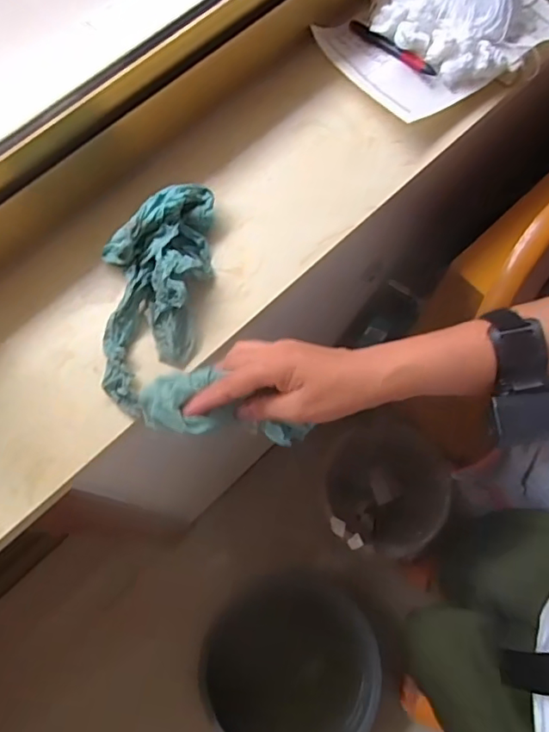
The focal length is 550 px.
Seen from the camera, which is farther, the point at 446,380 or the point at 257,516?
the point at 257,516

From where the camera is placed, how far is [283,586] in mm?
1313

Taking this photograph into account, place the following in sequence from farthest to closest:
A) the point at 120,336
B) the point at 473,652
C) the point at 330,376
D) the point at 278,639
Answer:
the point at 278,639
the point at 473,652
the point at 120,336
the point at 330,376

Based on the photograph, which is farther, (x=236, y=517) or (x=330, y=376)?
(x=236, y=517)

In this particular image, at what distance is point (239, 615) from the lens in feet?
4.33

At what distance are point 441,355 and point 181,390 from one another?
0.649 feet

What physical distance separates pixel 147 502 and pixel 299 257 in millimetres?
951

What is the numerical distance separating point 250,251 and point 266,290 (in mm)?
50

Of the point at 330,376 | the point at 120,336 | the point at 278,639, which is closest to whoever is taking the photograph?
the point at 330,376

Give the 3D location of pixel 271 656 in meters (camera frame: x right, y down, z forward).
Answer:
(-0.007, 0.677, 1.279)

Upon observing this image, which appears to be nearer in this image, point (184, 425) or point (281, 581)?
point (184, 425)

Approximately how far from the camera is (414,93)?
0.64 m

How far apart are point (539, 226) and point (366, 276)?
0.33 meters

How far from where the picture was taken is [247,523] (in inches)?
54.83

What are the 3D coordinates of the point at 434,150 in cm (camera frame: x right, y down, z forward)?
(18.5, -24.8, 63.1)

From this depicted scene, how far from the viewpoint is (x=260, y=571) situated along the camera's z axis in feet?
4.55

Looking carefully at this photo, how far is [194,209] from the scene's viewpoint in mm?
569

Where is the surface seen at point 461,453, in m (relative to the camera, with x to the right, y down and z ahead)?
(0.385, 0.180, 1.131)

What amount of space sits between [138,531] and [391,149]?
3.538 ft

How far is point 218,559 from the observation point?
4.527 feet

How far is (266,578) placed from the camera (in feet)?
4.38

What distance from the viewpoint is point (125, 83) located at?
21.21 inches

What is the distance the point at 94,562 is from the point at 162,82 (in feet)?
3.73
